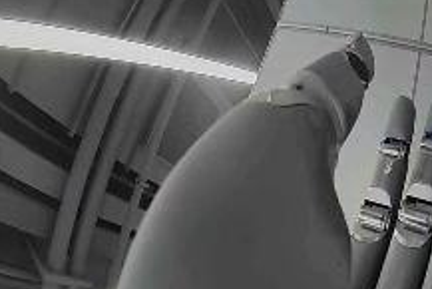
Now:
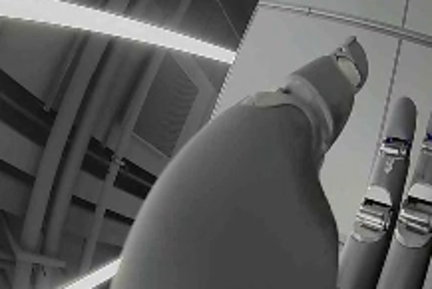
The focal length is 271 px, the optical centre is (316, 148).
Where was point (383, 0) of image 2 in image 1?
[400, 15]
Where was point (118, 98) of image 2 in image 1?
[141, 122]
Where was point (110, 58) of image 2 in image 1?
[132, 84]
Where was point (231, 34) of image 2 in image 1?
[251, 56]
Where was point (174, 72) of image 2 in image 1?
[195, 95]
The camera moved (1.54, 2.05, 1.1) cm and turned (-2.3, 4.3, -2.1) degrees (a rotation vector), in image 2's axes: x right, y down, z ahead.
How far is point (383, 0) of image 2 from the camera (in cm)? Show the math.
Match in image 1: (400, 15)
Lens distortion: too large to triangulate
Depth by eye: about 136.0 cm
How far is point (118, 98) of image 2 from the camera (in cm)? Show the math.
Match in image 1: (141, 122)
Lens distortion: too large to triangulate
Depth by eye: about 212.5 cm
